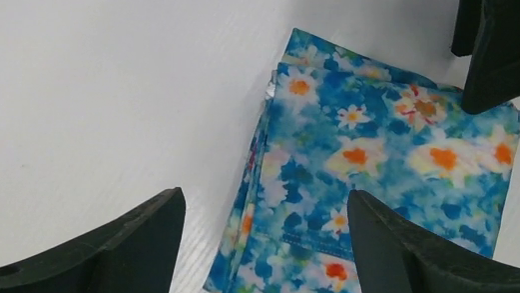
What forward distance along the approach axis separates the fingertips from the cloth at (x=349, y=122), in cm? Digits only.
Answer: 9.0
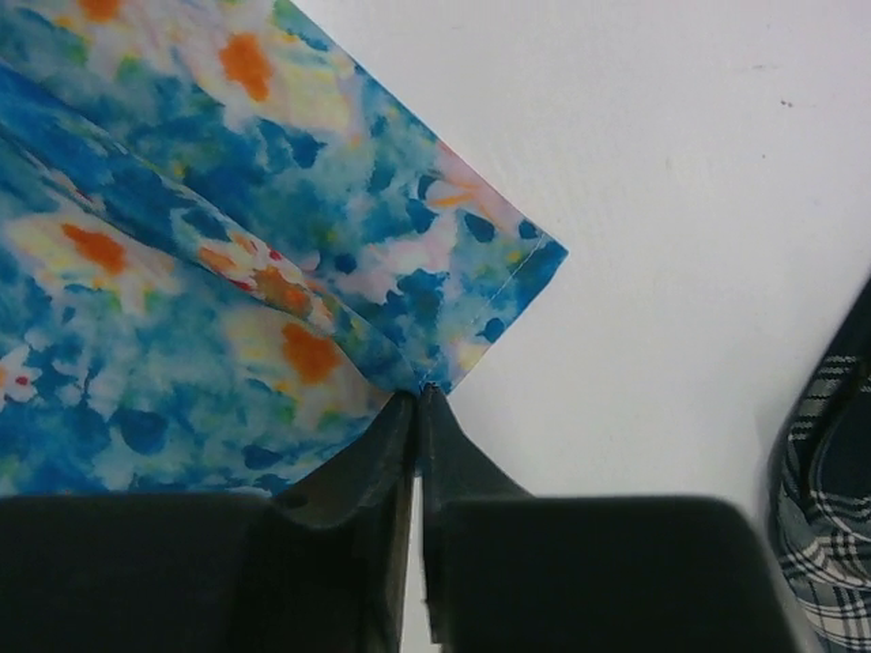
What forward distance along the approach axis separates the fingertips from the cloth at (x=247, y=250), in cm? Digits only.
Answer: 3.5
